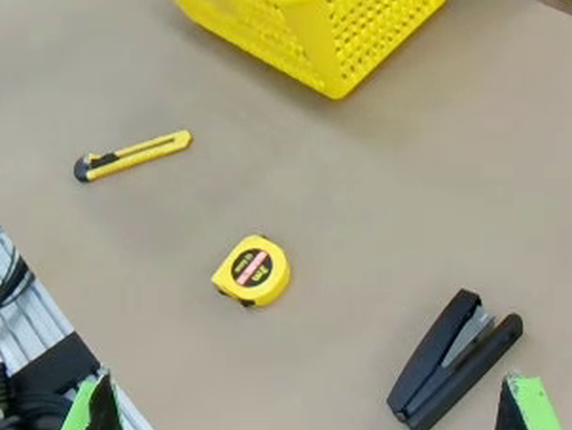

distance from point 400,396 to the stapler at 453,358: 50 millimetres
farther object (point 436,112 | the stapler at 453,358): point 436,112
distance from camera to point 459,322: 516 millimetres
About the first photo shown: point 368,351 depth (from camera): 560 millimetres
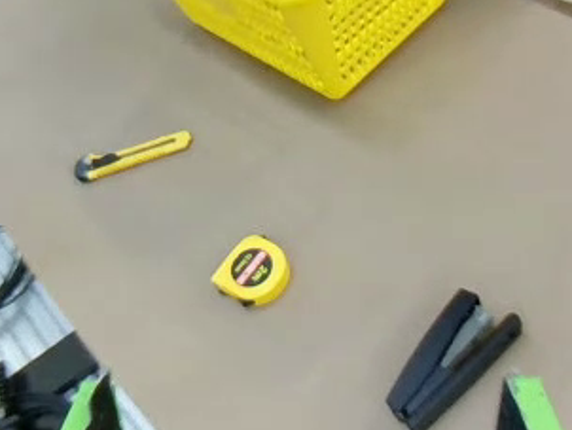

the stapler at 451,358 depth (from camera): 510 millimetres
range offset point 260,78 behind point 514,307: 228 millimetres
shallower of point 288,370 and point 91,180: point 288,370
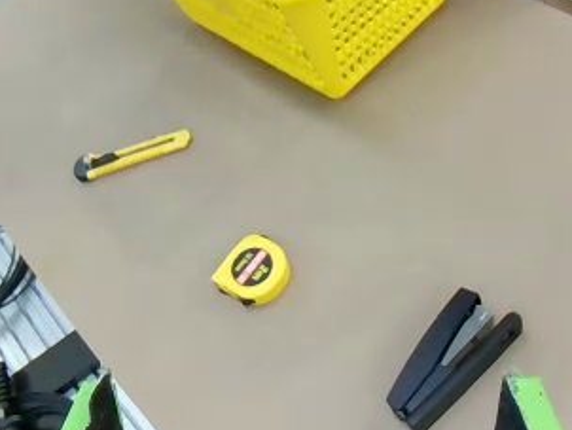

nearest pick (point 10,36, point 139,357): point 139,357
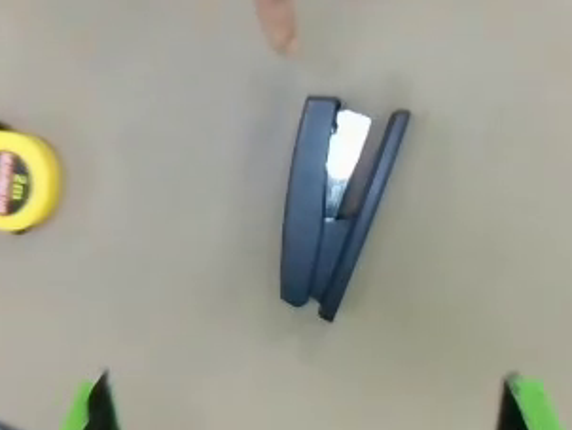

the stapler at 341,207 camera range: 365 millimetres
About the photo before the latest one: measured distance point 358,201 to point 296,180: 71 millimetres
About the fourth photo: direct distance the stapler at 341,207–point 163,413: 173 millimetres
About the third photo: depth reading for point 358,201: 641 millimetres
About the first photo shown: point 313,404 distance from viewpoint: 548 millimetres
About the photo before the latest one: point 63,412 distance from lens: 760 millimetres
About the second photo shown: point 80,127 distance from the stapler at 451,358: 536 millimetres
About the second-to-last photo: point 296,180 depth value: 677 millimetres
